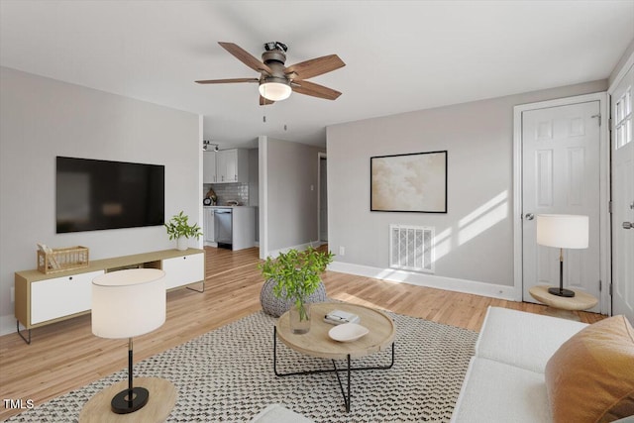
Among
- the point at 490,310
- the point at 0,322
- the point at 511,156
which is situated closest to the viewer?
the point at 490,310

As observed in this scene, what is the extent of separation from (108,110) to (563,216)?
175 inches

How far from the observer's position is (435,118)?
13.6 ft

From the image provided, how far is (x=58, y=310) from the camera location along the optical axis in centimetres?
275

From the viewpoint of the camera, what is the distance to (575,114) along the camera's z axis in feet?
10.8

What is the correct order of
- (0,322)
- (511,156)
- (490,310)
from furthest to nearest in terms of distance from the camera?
1. (511,156)
2. (0,322)
3. (490,310)

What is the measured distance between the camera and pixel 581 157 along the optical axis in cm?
324

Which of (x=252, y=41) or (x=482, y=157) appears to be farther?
(x=482, y=157)

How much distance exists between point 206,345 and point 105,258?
1832 millimetres

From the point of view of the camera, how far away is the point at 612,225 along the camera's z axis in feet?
10.1

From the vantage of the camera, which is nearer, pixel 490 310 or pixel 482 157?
pixel 490 310

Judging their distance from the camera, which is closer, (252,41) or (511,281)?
(252,41)

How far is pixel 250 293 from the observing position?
156 inches

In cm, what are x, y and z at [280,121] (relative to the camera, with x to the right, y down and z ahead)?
(-55, -138, 480)

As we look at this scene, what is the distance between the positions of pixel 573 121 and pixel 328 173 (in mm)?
3168

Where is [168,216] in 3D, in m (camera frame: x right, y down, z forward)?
(-1.91, 0.06, 4.06)

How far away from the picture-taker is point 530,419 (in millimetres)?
1070

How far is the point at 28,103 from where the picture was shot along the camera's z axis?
2928mm

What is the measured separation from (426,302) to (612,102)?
2.68m

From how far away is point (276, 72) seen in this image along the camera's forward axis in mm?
2293

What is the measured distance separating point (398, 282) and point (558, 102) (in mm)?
2824

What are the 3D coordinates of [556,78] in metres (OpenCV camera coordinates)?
(2.40, -1.33, 3.15)

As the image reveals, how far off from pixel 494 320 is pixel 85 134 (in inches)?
161
